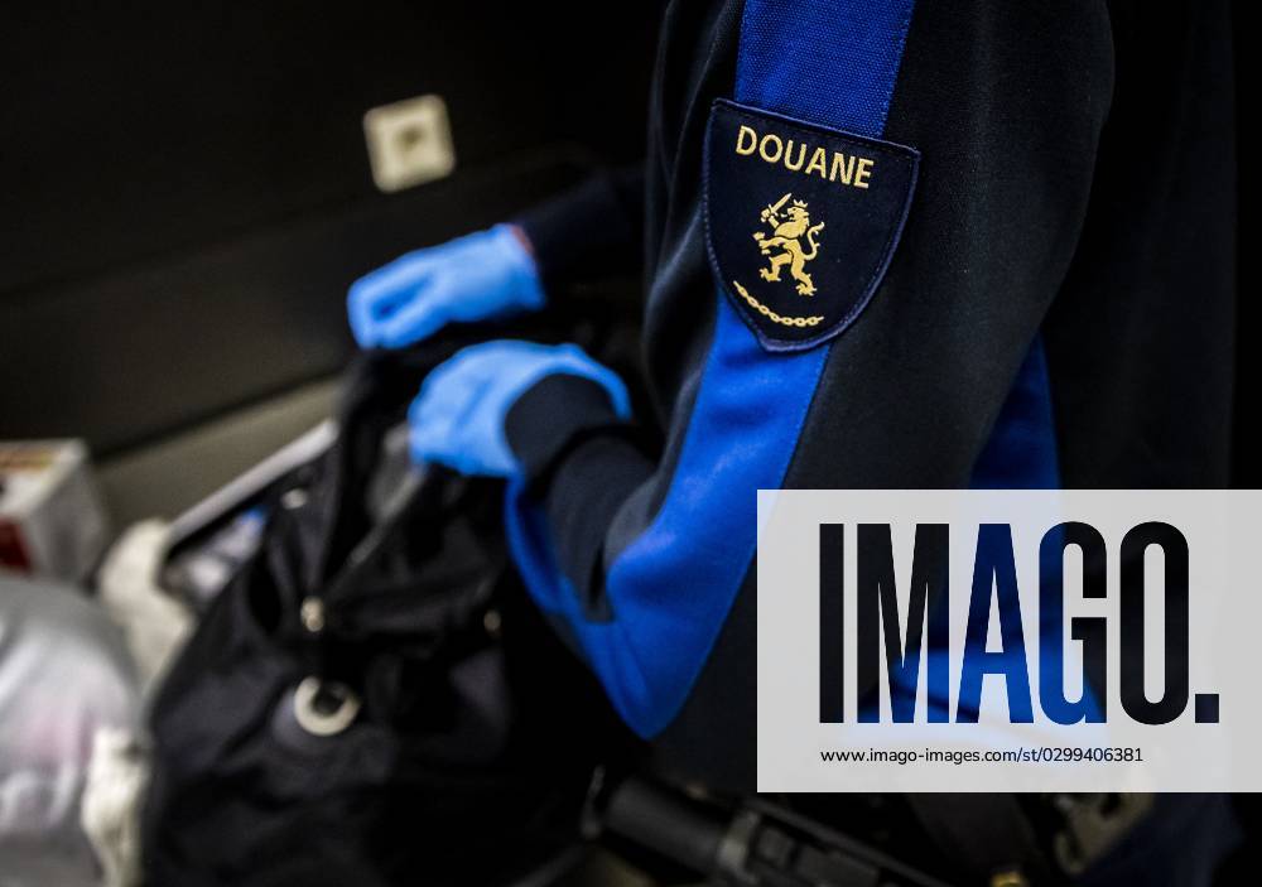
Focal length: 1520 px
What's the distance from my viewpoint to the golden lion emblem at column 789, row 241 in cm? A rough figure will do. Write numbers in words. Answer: Sixty-four centimetres.
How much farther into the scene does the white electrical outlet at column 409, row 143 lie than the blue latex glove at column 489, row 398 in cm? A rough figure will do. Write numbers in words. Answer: Thirty-nine centimetres.
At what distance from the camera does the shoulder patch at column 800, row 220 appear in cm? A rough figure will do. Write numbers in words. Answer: Sixty-four centimetres.
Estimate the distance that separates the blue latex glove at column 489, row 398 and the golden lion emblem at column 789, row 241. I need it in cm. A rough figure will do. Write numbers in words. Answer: Twenty-eight centimetres.
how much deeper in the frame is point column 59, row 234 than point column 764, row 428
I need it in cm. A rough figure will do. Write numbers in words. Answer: Forty-six centimetres.
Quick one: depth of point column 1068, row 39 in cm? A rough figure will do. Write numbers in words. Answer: Sixty centimetres.
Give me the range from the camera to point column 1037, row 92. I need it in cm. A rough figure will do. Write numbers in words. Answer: Sixty centimetres.
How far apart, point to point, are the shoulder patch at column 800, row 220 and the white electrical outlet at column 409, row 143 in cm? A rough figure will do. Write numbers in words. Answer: Sixty-eight centimetres.
